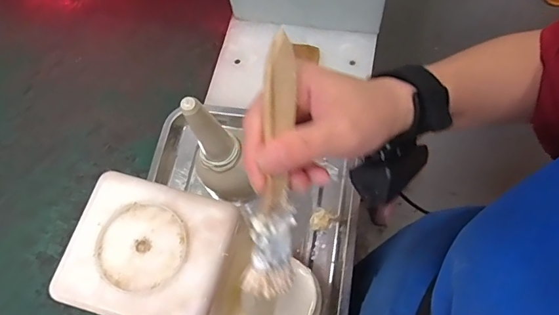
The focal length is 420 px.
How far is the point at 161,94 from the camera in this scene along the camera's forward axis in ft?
2.34

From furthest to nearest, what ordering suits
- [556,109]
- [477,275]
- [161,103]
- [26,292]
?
[161,103]
[26,292]
[556,109]
[477,275]

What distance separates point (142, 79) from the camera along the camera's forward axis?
2.413ft

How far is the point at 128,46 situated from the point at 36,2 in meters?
0.22

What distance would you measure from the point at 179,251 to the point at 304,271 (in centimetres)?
15.8

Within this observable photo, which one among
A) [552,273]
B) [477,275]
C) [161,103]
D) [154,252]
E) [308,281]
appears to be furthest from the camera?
[161,103]

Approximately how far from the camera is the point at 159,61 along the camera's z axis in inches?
29.43

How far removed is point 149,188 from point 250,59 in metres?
0.32

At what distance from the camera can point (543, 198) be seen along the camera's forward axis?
21.0 cm

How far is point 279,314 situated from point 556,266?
0.34 metres

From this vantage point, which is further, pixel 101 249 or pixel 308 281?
pixel 308 281

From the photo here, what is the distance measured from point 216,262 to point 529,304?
0.856 ft

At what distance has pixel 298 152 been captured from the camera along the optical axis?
21.4cm

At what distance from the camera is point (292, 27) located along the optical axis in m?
0.66

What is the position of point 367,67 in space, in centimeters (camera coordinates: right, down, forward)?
(13.8, -14.1, 65.4)

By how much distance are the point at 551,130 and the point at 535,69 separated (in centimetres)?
4.9

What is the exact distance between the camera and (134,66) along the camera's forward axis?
29.39 inches

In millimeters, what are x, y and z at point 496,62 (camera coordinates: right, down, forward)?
(169, -74, 326)

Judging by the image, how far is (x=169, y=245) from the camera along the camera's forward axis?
389 millimetres

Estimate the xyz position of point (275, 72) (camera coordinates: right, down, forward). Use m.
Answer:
(-0.002, -0.043, 0.211)

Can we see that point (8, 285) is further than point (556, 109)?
Yes

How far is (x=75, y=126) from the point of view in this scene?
706 mm

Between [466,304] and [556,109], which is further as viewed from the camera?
[556,109]
